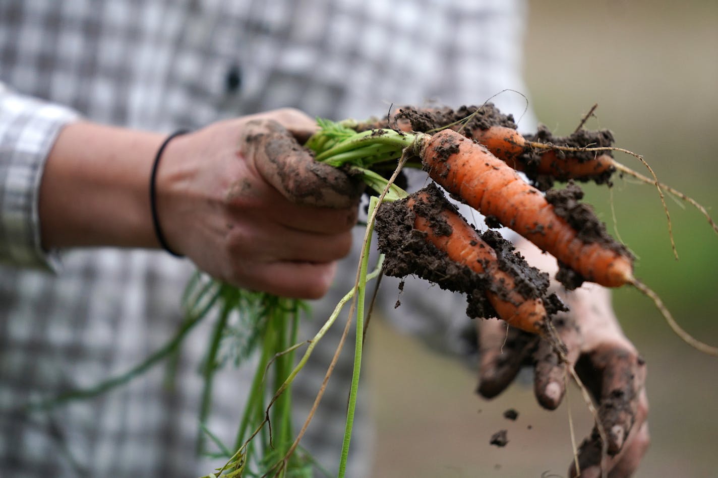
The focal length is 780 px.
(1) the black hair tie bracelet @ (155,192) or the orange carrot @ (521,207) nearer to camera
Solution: The orange carrot
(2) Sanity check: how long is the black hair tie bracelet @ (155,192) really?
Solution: 6.0 centimeters
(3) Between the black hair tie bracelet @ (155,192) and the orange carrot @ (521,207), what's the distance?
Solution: 20.1 centimeters
